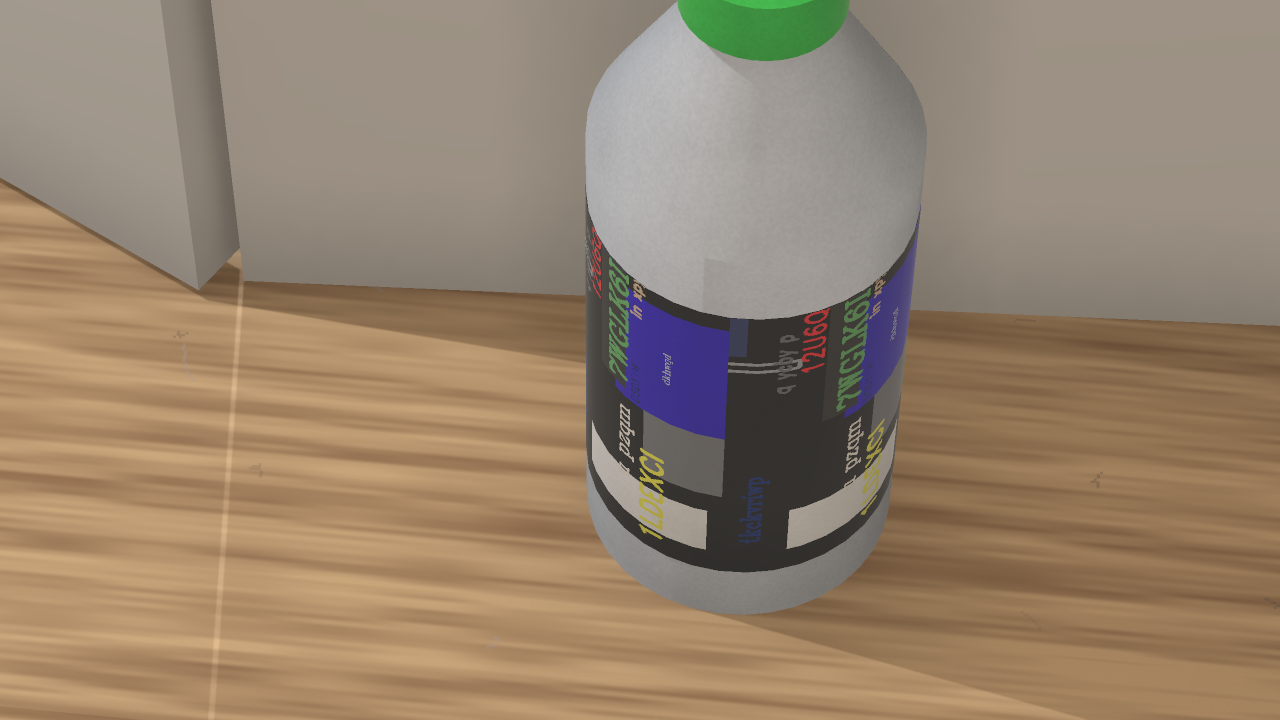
Seen from the camera, of the point at [922, 209] and the point at [647, 57] the further one is the point at [922, 209].
Seen from the camera, of the point at [896, 235] and the point at [1081, 256] the further one is the point at [1081, 256].
In the real scene, the point at [31, 9] and the point at [1081, 256] are separated by 21.9 cm, point to point.
From the point at [896, 235] to the point at [657, 417] it is 6.2 cm.
From the viewpoint of this photo, the point at [31, 9] is 76.2 cm away.
Measured from the camera, the point at [777, 231] is 66.6 cm away.
